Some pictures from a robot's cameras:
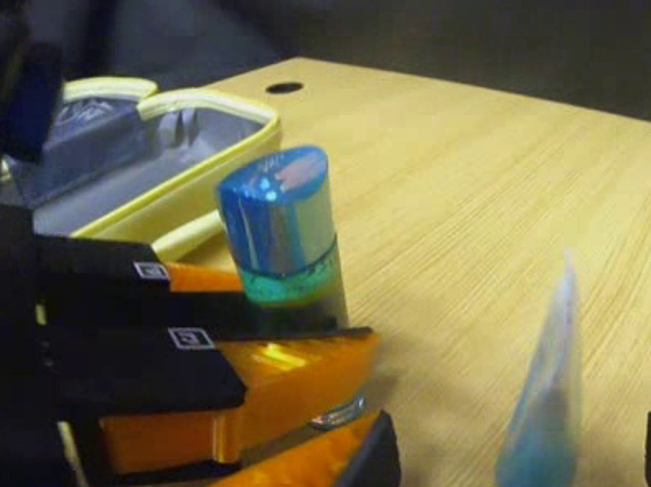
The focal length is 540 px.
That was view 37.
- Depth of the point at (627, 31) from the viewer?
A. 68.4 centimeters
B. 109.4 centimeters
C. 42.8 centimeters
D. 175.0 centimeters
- C
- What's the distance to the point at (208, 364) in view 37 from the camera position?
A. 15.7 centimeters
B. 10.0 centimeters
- A
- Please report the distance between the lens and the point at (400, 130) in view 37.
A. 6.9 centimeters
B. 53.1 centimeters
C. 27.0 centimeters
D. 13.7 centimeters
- B
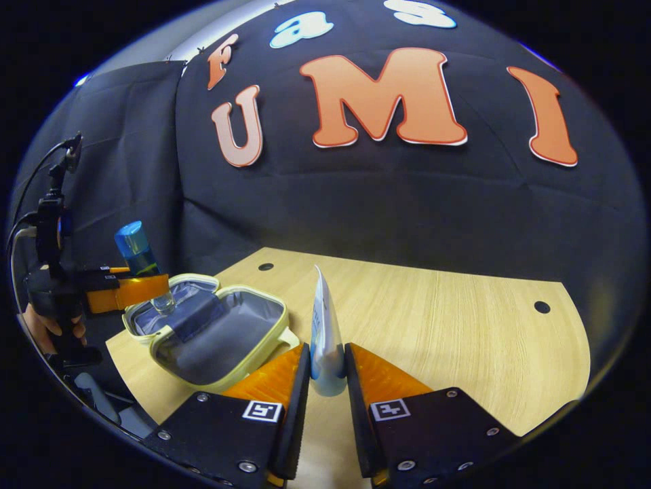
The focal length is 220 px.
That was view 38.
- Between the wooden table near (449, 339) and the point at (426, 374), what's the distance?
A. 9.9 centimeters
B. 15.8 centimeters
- A
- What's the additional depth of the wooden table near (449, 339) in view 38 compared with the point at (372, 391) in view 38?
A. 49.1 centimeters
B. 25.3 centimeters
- B
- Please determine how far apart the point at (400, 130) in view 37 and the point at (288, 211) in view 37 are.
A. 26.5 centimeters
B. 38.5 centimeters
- B
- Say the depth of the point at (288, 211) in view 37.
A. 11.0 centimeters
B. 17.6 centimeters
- B
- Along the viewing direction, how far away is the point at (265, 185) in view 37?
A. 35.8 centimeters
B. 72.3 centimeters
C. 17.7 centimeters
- C
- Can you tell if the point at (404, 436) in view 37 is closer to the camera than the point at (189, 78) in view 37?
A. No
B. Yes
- B
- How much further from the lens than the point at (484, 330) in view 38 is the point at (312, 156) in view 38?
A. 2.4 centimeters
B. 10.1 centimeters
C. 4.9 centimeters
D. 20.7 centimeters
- D
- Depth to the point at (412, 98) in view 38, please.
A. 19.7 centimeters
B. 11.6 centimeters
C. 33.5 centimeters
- C
